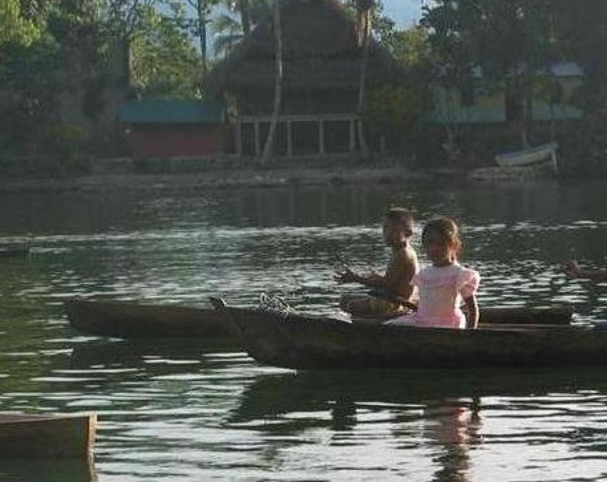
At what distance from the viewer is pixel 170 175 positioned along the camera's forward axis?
4802cm

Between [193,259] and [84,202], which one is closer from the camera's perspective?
[193,259]

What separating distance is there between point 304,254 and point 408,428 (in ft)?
46.7

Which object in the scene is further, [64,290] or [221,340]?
[64,290]

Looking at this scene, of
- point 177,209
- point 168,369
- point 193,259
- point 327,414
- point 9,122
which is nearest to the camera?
point 327,414

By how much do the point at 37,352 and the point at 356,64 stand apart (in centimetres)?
3735

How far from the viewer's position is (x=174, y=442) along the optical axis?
9.75 metres

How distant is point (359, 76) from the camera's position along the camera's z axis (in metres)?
50.7

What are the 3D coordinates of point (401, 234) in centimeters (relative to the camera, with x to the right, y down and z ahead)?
(64, -4, 1154)

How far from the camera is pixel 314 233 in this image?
94.3 feet

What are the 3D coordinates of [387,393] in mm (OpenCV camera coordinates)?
(527, 963, 11188)

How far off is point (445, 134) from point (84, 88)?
448 inches

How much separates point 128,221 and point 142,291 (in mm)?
14521

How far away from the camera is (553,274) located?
20.0 meters

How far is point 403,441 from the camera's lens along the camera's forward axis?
9.59 metres

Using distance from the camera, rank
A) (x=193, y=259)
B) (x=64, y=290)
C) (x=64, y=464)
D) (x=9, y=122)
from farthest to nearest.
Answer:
1. (x=9, y=122)
2. (x=193, y=259)
3. (x=64, y=290)
4. (x=64, y=464)

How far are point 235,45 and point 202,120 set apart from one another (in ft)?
7.85

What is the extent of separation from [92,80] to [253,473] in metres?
45.9

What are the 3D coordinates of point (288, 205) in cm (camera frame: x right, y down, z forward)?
(-31, -77, 3808)

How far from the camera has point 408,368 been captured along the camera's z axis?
11.7m

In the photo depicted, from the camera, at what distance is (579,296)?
17.3 meters

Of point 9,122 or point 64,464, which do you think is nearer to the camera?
point 64,464

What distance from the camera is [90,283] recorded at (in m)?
20.5
